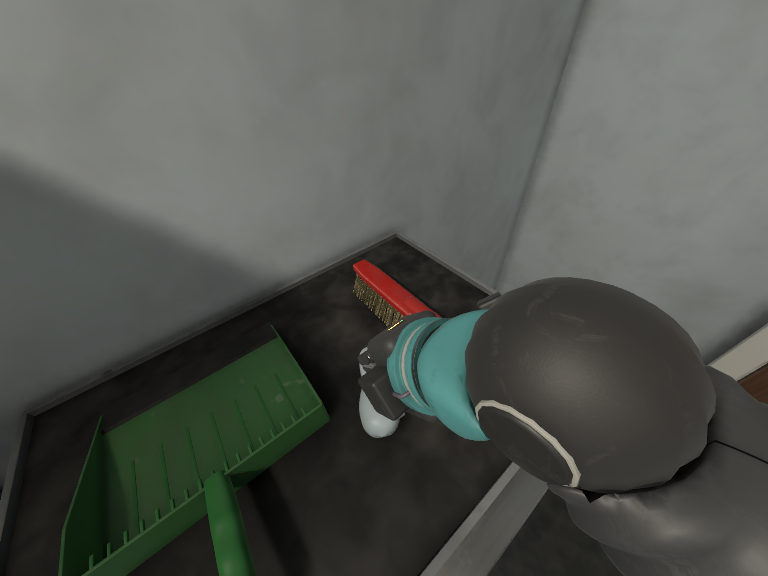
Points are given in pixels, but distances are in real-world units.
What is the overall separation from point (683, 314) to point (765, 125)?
1.577ft

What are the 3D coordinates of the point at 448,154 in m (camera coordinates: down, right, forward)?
(-0.313, 0.151, 0.638)

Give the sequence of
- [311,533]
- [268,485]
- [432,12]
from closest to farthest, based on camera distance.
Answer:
[311,533] < [268,485] < [432,12]

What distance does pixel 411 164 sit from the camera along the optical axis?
58.4 centimetres

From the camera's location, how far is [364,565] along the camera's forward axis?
10.05 inches

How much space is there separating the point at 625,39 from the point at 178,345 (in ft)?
3.760

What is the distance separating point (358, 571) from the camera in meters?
0.253

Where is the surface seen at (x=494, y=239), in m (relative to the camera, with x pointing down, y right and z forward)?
(-0.183, 0.417, 1.026)

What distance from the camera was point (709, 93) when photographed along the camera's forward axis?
1.892 ft

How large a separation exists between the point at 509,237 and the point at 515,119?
18.75 inches

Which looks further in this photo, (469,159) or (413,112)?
(469,159)

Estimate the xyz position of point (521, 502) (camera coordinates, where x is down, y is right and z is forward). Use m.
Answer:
(0.242, 0.155, 0.307)

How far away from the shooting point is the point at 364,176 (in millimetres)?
527

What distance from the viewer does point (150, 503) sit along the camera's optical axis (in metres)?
0.297

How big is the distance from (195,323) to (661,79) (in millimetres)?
1109

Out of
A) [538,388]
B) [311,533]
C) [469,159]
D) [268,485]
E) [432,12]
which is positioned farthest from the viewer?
[469,159]

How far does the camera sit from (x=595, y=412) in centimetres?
7.7

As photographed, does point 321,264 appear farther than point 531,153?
No

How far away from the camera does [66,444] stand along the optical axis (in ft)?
1.149

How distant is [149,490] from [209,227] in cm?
33.4

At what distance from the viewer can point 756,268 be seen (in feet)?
2.089

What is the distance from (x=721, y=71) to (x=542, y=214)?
472mm

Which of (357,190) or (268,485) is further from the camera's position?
(357,190)
